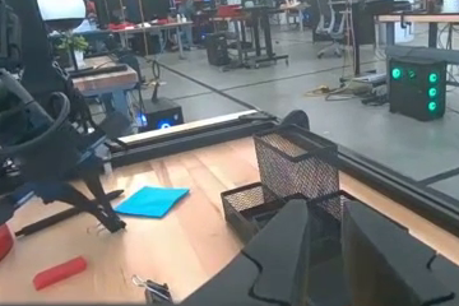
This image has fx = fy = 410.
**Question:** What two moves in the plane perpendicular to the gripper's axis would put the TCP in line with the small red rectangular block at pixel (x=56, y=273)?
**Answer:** 24.9 centimetres left; 20.6 centimetres down

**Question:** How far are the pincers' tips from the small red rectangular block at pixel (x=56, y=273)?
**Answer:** roughly 41.1 centimetres

